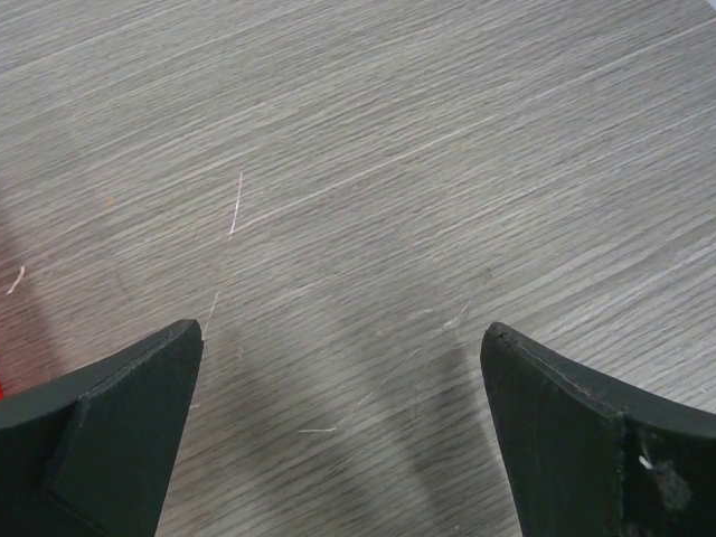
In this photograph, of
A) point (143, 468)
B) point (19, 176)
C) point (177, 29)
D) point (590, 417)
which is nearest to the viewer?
point (590, 417)

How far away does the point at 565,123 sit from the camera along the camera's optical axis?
20.9 centimetres

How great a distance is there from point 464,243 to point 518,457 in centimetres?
9.1

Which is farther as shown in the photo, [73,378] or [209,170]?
[209,170]

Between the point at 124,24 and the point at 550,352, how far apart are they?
24.6 centimetres

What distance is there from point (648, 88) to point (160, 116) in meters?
0.216

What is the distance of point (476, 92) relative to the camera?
0.215m

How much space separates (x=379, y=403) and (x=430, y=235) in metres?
0.067

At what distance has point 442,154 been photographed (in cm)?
20.4

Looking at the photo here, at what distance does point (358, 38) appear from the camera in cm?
22.8

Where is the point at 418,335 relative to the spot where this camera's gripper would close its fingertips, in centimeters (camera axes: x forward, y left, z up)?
(2.9, -2.9, -0.4)

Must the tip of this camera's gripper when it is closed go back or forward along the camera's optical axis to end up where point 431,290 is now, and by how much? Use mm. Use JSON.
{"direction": "forward", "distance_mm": 34}

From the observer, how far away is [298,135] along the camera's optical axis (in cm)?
21.0

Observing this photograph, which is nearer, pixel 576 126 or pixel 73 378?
pixel 73 378

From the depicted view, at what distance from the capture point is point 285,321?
180 millimetres

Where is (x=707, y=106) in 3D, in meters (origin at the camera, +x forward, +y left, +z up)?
(0.210, -0.150, 0.069)

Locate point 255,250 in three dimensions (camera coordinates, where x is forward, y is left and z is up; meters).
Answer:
(0.191, 0.041, 0.007)

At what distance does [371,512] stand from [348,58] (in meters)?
0.189

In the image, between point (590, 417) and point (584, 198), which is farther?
point (584, 198)

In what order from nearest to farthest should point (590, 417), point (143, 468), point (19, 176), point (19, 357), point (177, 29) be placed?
point (590, 417) → point (143, 468) → point (19, 357) → point (19, 176) → point (177, 29)

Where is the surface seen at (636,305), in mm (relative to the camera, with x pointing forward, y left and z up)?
(180, -103, -14)

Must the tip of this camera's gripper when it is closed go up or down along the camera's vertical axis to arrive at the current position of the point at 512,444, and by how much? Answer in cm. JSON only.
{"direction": "down", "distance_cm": 2.5}

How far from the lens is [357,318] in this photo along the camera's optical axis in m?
0.180

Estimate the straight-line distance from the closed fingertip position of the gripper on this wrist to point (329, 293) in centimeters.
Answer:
3.7

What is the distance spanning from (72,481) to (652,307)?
0.187 meters

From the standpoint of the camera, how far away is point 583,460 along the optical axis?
86mm

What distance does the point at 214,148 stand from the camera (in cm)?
20.8
